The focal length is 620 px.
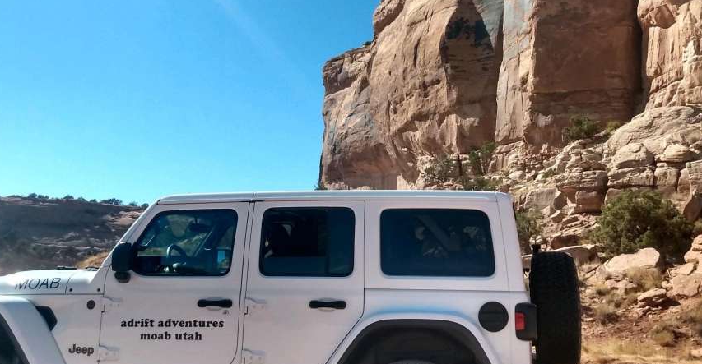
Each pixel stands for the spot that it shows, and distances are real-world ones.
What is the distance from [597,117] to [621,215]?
1379 centimetres

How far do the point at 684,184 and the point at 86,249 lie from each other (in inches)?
2149

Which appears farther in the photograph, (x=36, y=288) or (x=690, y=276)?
(x=690, y=276)

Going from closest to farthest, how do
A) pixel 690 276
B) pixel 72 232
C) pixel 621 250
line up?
pixel 690 276 → pixel 621 250 → pixel 72 232

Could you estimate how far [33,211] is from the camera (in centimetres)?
7303

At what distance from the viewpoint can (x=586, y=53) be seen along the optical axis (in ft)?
109

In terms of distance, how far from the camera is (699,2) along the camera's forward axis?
28284 mm

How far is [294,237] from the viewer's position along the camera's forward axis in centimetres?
452

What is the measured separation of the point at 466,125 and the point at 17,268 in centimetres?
3407

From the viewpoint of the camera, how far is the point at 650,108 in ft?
95.0

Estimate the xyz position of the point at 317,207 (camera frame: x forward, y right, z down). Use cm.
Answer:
(455, -24, 19)

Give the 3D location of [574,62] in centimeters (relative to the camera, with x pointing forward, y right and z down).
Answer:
(3349, 1196, -639)

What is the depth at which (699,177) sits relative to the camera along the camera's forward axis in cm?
2158

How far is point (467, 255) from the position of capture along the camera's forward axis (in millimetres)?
4259

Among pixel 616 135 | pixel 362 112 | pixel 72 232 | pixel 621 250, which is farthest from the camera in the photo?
pixel 72 232

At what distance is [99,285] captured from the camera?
15.3ft

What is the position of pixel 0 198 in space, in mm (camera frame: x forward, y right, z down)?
(74737, -41698, 1977)

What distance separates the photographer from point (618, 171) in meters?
24.1

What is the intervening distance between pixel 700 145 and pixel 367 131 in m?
29.9

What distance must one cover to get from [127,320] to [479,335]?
2502 mm

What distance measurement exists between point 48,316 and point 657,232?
19.1 meters

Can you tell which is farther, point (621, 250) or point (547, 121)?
point (547, 121)

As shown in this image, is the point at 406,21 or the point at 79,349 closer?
the point at 79,349
